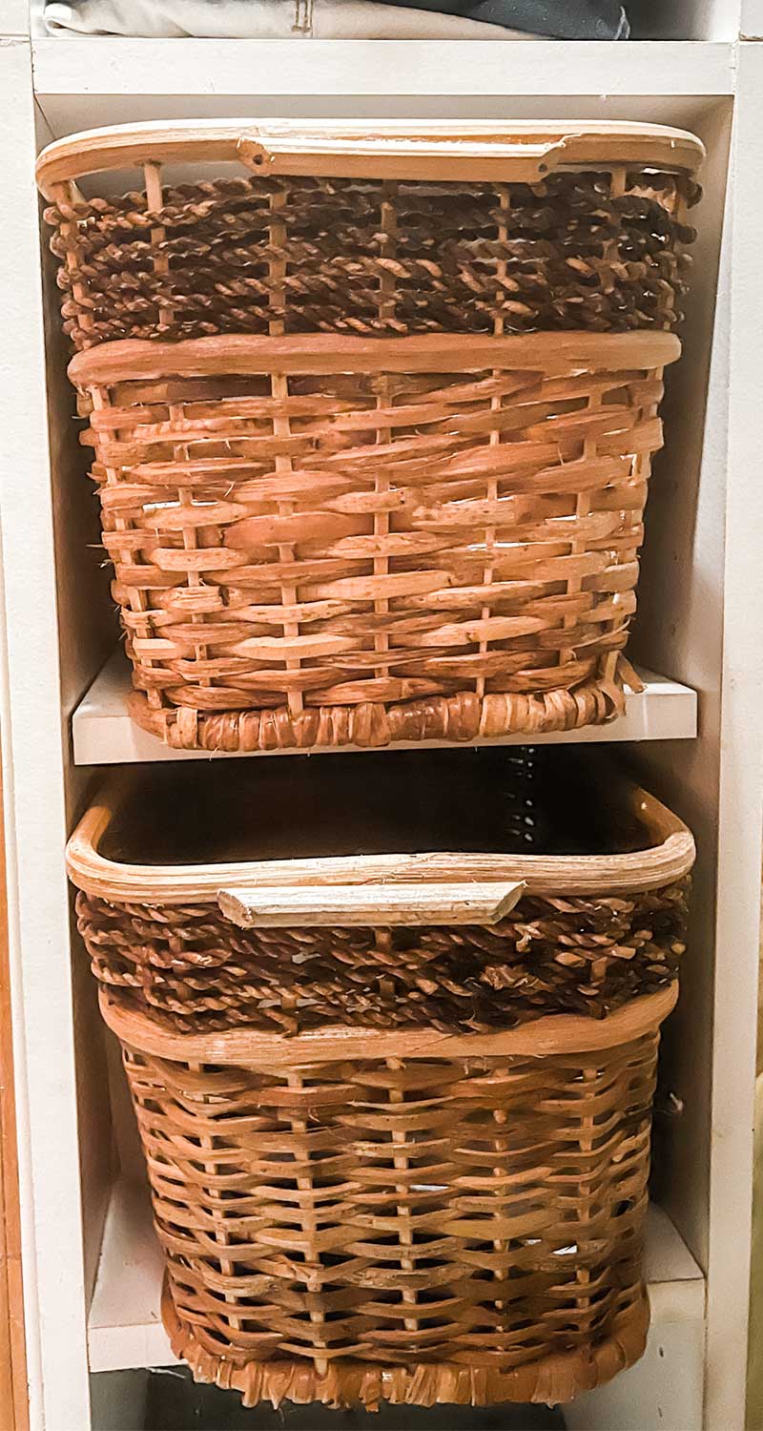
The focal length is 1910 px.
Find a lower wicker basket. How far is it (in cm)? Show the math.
Position in the image: (402, 1204)
Edge pixels: (152, 1191), (642, 1213)
Size in the image = √((642 − 152)² + (1213 − 1191)²) = 490 px
Physical size ≈ 25.7 cm
Distance from the camera = focal length × physical size / size in the image = 1910 × 25.7 / 490 = 100.2 cm
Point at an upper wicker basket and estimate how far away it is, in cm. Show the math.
Position in the image: (369, 229)
Edge pixels: (54, 240), (690, 229)
Size in the image = √((690 − 54)² + (240 − 229)²) = 636 px
Physical size ≈ 31.1 cm
Distance from the camera = focal length × physical size / size in the image = 1910 × 31.1 / 636 = 93.4 cm
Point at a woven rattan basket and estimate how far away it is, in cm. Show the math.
Position in the image: (371, 421)
Edge pixels: (325, 741), (417, 129)
Size in the image = √((417 − 325)² + (741 − 129)²) = 619 px
Physical size ≈ 30.7 cm
Distance from the camera = focal length × physical size / size in the image = 1910 × 30.7 / 619 = 94.7 cm
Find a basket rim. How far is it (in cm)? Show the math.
Position in the image: (374, 146)
Edge pixels: (42, 152), (700, 146)
Size in the image = √((700 − 42)² + (152 − 146)²) = 658 px
Physical size ≈ 31.6 cm
Distance from the camera = focal length × physical size / size in the image = 1910 × 31.6 / 658 = 91.7 cm
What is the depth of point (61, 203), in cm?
94.8
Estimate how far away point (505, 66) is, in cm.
98.7
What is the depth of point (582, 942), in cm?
97.2
